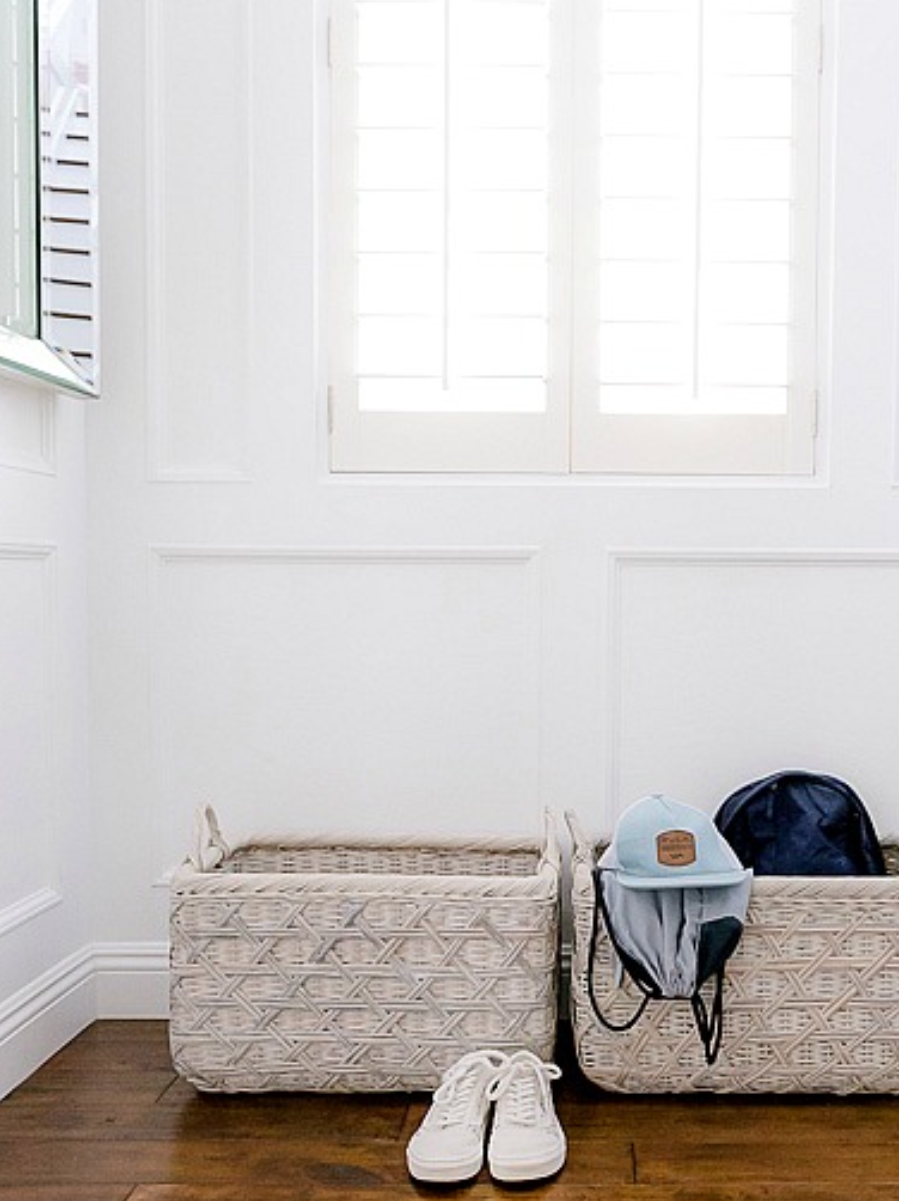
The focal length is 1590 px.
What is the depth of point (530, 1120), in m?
1.88
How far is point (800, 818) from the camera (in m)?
2.35
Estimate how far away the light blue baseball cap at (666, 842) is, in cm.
201.6
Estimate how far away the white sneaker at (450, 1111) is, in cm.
187.8
